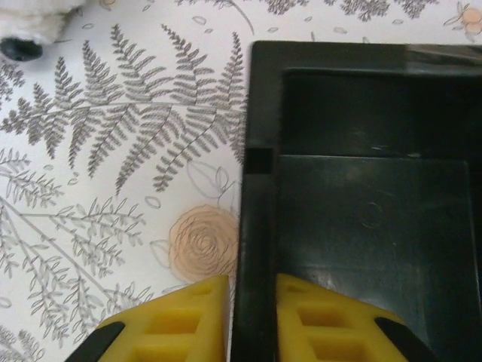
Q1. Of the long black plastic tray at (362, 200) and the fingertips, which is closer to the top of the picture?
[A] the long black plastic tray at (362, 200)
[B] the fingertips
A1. [A]

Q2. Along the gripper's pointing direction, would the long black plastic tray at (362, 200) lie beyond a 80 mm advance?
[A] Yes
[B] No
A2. [B]

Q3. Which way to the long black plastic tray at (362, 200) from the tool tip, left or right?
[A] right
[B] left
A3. [A]

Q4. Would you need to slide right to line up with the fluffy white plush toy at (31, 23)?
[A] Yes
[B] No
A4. [B]

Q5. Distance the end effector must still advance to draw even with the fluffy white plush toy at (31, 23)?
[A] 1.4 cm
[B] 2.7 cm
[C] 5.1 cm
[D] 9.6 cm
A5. [D]

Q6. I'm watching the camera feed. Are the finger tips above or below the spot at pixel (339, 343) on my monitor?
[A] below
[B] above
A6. [B]

